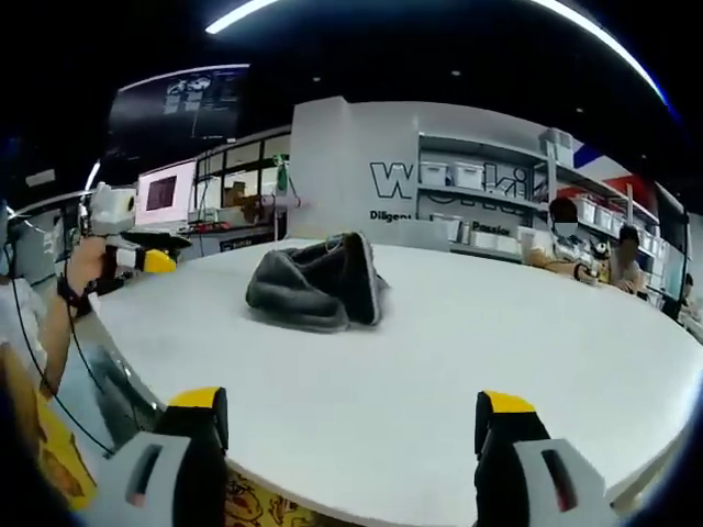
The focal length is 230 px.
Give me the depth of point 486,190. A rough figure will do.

Depth: 91in.

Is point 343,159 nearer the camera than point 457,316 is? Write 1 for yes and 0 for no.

0

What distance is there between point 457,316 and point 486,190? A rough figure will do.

~106in

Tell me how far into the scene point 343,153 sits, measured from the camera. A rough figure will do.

Roughly 104in from the viewpoint.

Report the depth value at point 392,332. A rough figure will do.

Roughly 13in from the viewpoint.

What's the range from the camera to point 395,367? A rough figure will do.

9in from the camera.

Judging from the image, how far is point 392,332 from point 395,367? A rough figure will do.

It's about 3in.

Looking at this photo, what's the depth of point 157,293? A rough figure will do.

I'd estimate 15in.

